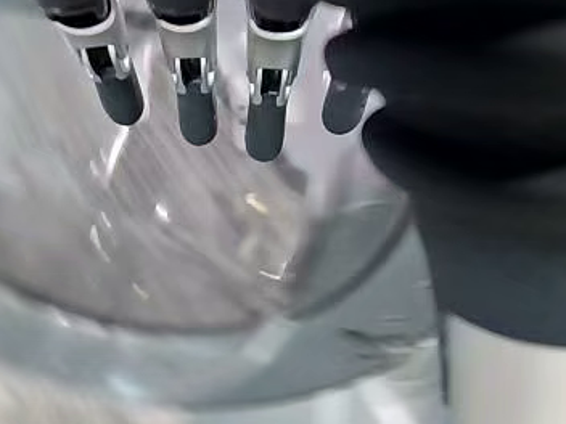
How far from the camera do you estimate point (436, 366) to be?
317 millimetres

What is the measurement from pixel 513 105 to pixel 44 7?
9.9 cm

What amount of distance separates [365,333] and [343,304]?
2.6 centimetres

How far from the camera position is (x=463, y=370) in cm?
7.8

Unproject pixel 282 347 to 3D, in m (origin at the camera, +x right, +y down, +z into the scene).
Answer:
(-0.001, 0.085, 0.312)

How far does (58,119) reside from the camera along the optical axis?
22.8cm

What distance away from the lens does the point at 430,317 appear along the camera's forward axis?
11.37 inches

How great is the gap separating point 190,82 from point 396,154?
109 mm

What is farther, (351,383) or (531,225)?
(351,383)

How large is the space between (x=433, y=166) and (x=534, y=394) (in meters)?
0.035

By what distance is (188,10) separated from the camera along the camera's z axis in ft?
0.421

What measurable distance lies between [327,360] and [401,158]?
26.8cm

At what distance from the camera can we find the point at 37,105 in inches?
8.83

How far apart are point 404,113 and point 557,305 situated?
3.0 centimetres

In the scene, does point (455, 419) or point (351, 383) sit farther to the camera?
point (351, 383)

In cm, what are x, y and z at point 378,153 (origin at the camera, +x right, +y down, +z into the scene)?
(1.4, -0.8, 7.4)

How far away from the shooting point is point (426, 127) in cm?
6.5

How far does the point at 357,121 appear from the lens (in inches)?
6.43

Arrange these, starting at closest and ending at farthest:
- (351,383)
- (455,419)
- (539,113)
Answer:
(539,113) < (455,419) < (351,383)

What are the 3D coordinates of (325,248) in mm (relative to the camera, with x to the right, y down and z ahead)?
(22, 20, 272)

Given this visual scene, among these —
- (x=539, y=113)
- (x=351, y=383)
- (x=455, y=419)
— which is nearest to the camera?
(x=539, y=113)

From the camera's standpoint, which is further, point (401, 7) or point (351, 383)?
point (351, 383)

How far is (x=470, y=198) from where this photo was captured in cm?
6.3
